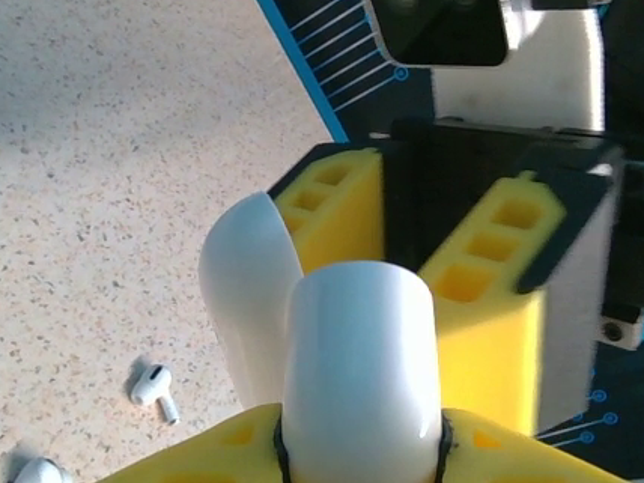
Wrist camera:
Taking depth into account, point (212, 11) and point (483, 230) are 0.49 m apart.
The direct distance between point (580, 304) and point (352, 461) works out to 0.08 m.
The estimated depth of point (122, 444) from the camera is 0.29 m.
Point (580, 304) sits 0.12 m from the camera.
